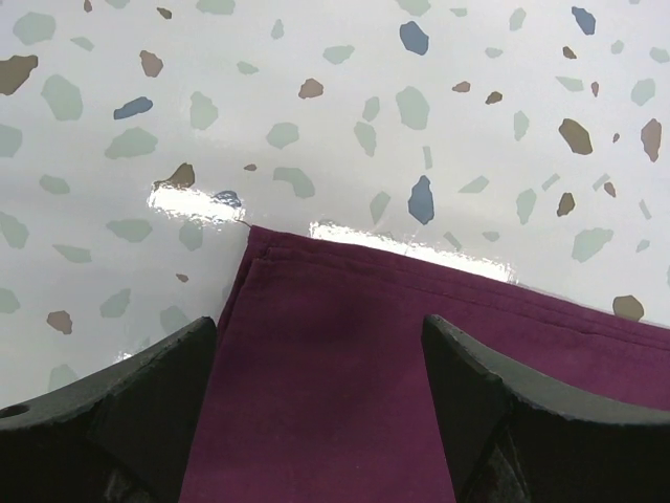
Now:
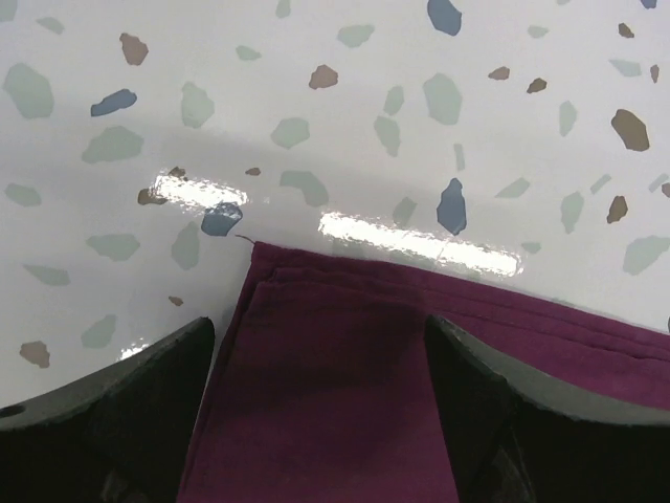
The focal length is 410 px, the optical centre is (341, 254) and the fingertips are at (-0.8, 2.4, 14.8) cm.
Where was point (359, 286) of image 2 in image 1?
[340, 266]
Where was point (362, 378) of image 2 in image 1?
[343, 347]
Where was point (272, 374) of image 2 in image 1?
[264, 341]
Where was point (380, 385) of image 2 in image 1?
[359, 353]
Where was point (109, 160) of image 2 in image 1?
[128, 156]
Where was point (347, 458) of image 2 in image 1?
[330, 418]
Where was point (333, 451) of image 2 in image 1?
[318, 411]
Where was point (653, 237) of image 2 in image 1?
[598, 229]
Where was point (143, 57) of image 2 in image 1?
[159, 70]
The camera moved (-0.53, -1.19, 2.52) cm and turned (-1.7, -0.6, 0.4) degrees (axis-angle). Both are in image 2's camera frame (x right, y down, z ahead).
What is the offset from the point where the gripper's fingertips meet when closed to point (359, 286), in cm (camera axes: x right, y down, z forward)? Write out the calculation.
In image 1: (340, 266)
Lens distortion: small
Corrected for the turn = (340, 266) rotated by (1.7, 0.6, -0.4) degrees = (344, 254)
Parallax in y = 254 − 286 = -32 px
Pixels from centre = 254 − 254 = 0 px
Depth = (focal length × move down − pixels from centre × move ahead) / parallax = (410 × (-1.19) − 0 × 2.52) / (-32) = (-487.9 − 0) / (-32) = -487.9 / (-32) = 15.2 cm
Right of the camera = (x − centre x) × depth / focal length = (359 − 341) × 15.2 / 410 = 0.7 cm
Down from the camera = (y − centre y) × depth / focal length = (286 − 254) × 15.2 / 410 = 1.2 cm
Offset = (right, down, depth) − fingertips = (0.7, 1.2, 15.2) − (-0.8, 2.4, 14.8) = (1.5, -1.2, 0.4) cm
Would closing now pinch that exact spot? maybe
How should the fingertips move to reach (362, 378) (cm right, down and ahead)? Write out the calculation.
In image 1: (343, 347)
Lens distortion: small
Corrected for the turn = (343, 347) rotated by (1.7, 0.6, -0.4) degrees = (348, 334)
Parallax in y = 334 − 378 = -44 px
Pixels from centre = 334 − 254 = 80 px
Depth = (focal length × move down − pixels from centre × move ahead) / parallax = (410 × (-1.19) − 80 × 2.52) / (-44) = (-487.9 − 201.6) / (-44) = -689.5 / (-44) = 15.7 cm
Right of the camera = (x − centre x) × depth / focal length = (362 − 341) × 15.7 / 410 = 0.8 cm
Down from the camera = (y − centre y) × depth / focal length = (378 − 254) × 15.7 / 410 = 4.7 cm
Offset = (right, down, depth) − fingertips = (0.8, 4.7, 15.7) − (-0.8, 2.4, 14.8) = (1.6, 2.3, 0.9) cm
Would closing now pinch that exact spot? no
